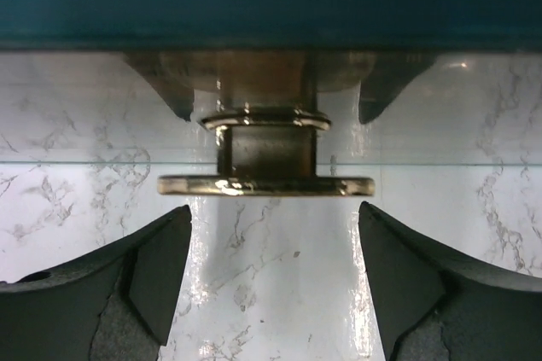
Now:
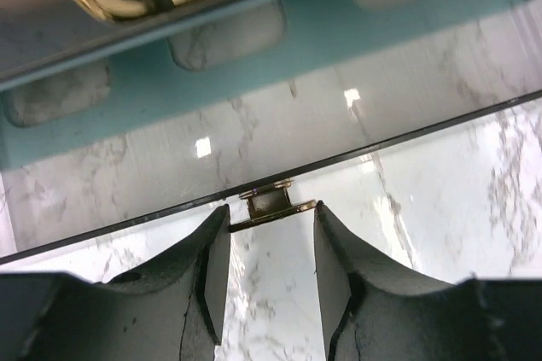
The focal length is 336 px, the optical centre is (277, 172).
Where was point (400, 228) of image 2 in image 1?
hidden
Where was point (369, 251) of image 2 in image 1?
on the gripper
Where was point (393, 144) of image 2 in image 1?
hidden
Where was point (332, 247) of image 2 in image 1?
on the gripper
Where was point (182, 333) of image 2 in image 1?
on the gripper
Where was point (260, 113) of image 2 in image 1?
hidden
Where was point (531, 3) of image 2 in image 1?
out of view
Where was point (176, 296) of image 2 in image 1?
on the gripper
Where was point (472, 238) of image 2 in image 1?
out of view
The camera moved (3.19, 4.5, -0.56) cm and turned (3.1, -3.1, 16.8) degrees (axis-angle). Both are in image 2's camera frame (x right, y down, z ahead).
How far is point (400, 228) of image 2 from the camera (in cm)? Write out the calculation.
Match in image 1: hidden, so can't triangulate
Depth by eye: about 18.1 cm
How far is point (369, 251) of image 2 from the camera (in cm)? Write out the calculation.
Match in image 1: it moves with the camera, so can't triangulate
Depth by eye: about 9.3 cm
